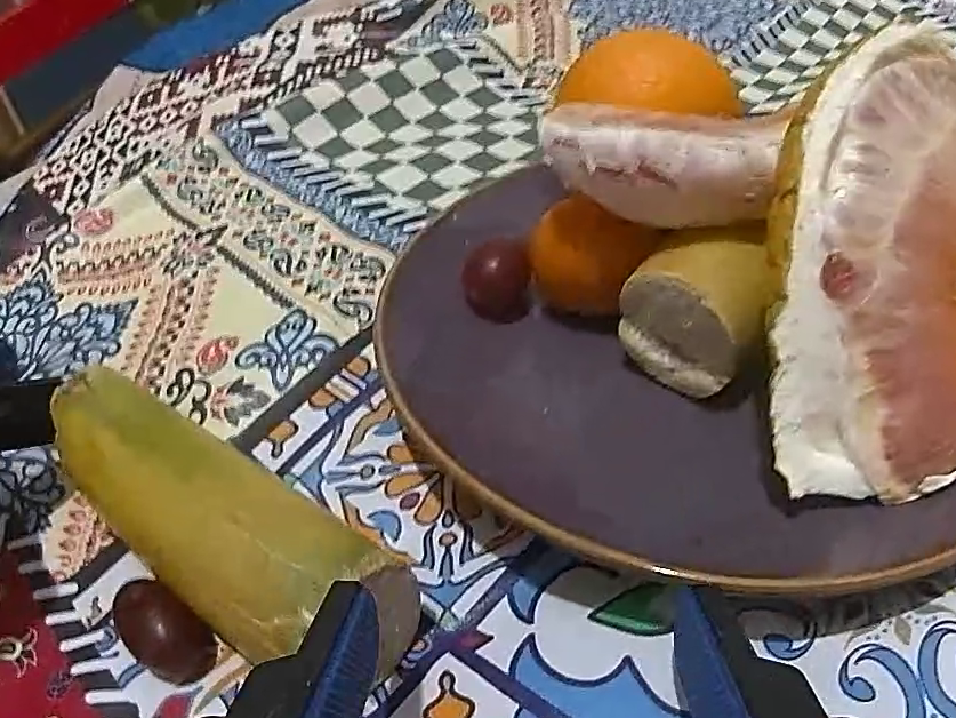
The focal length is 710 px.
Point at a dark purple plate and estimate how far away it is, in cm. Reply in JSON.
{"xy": [538, 413], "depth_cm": 17.5}
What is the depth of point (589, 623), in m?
0.14
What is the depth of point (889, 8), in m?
0.34
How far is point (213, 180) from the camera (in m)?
0.26
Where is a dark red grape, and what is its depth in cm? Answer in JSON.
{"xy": [493, 279], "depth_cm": 19.5}
